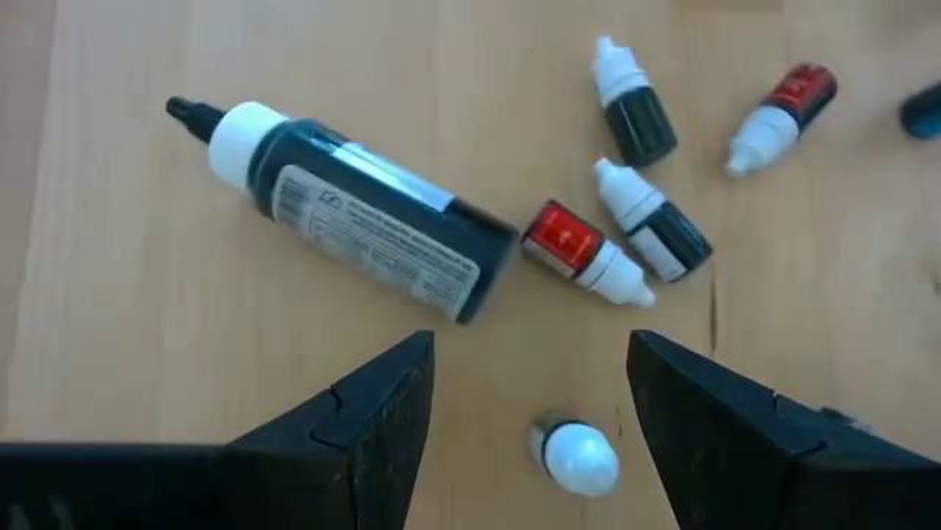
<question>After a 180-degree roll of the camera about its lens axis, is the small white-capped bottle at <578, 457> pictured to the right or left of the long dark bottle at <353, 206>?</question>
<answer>left</answer>
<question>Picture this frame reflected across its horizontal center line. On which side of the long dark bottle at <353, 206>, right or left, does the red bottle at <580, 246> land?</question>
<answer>right</answer>
